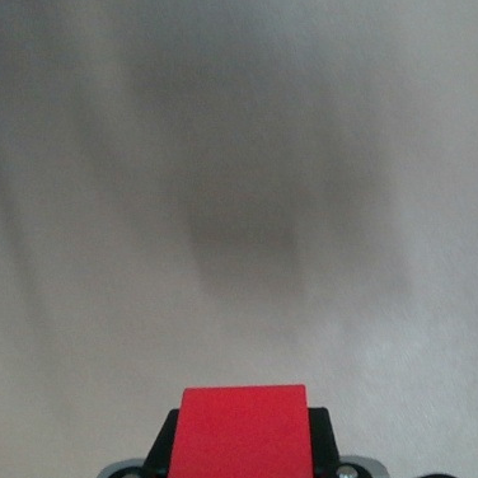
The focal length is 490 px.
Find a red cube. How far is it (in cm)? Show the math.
Location: (242, 443)
Edges: (168, 471), (313, 471)
Apparent size = 313 - 168 = 145 px
Real size: about 3.5 cm
Distance = focal length * real size / apparent size = 490 * 3.5 / 145 = 11.8 cm
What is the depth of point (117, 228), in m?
0.253
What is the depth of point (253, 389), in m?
0.139
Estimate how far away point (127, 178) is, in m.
0.249
